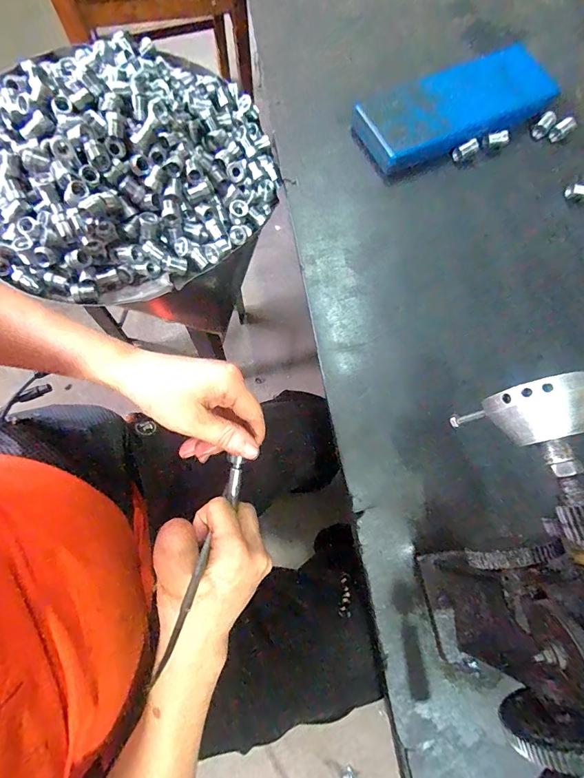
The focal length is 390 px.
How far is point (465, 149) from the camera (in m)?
0.46
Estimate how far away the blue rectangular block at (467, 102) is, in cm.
46.3
